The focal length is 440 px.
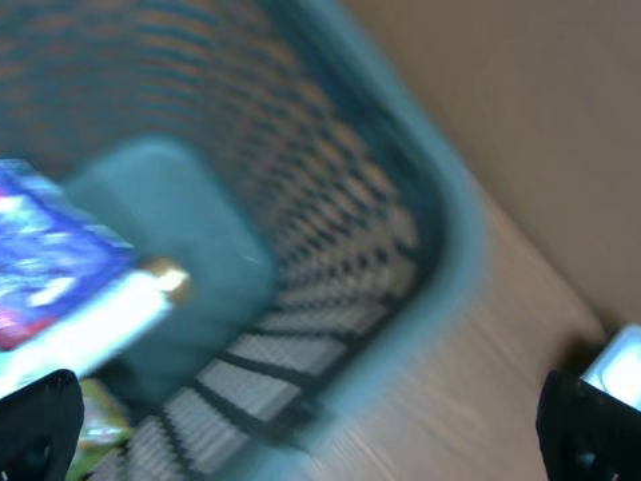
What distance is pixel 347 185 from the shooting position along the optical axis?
31.9 cm

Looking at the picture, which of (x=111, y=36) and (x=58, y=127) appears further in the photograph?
(x=58, y=127)

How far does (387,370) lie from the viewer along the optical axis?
0.209 m

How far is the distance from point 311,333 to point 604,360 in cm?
44.4

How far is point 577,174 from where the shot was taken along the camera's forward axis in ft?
1.834

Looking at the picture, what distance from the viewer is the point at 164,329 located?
0.415 meters

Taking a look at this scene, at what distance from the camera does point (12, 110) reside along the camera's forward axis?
0.948 feet

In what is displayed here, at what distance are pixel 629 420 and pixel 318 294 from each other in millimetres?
310

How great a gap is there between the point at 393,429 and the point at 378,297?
0.929ft

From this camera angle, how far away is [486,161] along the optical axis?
25.05 inches

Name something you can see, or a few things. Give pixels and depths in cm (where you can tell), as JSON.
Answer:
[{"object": "white gold-capped tube", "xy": [102, 321], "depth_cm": 35.0}, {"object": "grey mesh basket", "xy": [407, 201]}, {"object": "wooden table", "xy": [474, 361], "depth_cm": 56.6}, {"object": "blue packet", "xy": [0, 247], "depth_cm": 31.5}, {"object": "white scanner", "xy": [634, 372], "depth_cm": 55.3}]

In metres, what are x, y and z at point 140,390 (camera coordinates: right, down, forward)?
(-0.167, 0.139, 0.393)

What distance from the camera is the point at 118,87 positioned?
1.148ft

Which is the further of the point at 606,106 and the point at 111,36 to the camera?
the point at 606,106

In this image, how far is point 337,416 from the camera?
19.5 cm

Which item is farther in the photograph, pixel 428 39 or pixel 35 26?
pixel 428 39

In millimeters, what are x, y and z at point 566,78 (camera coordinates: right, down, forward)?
(278, -183, 499)

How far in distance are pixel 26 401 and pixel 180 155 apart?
41.0 centimetres
